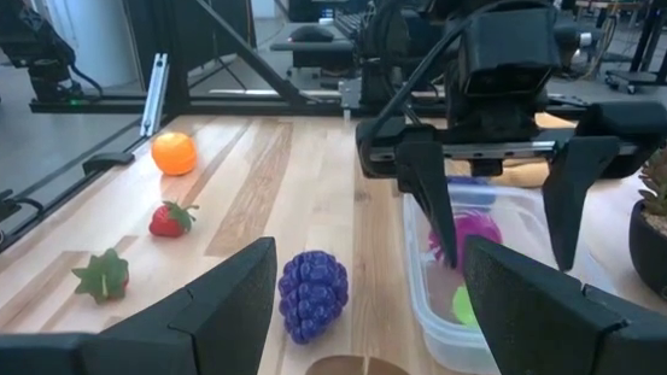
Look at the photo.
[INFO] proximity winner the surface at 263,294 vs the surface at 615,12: the surface at 263,294
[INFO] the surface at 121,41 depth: 3745 millimeters
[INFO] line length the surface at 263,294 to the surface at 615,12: 5117 millimeters
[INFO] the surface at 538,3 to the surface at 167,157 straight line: 414 millimeters
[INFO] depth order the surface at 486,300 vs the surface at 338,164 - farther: the surface at 338,164
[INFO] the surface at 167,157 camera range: 477 millimeters
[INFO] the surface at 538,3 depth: 235 millimeters
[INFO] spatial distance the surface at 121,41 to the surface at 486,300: 4443 millimeters
